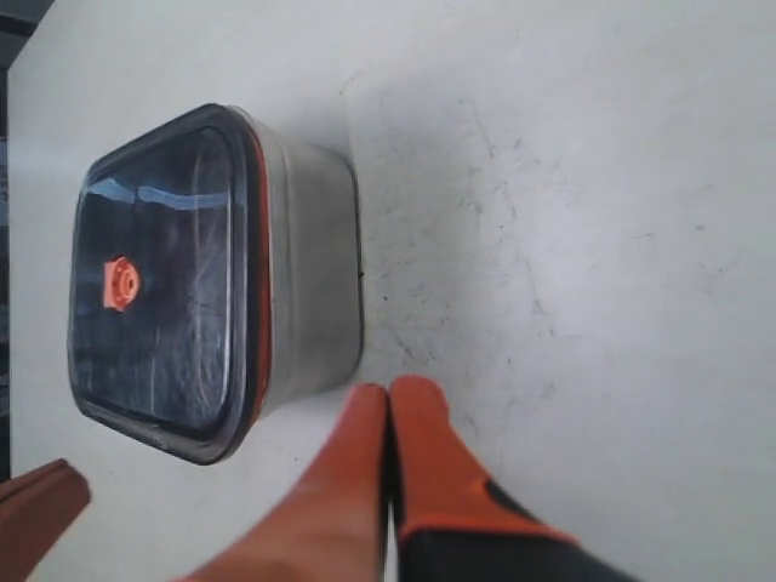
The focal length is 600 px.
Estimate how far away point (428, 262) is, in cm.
26.5
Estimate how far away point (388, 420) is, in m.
0.098
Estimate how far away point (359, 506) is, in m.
0.075
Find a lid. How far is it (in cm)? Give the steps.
Pixel: (163, 284)
Opposite edges: (163, 447), (176, 119)
Size in pixels = √((176 - 163)² + (447 - 119)²) = 328 px
Real size ≈ 14.7 cm
Depth = focal length · real size / size in pixels = 600 · 14.7 / 328 = 26.9 cm
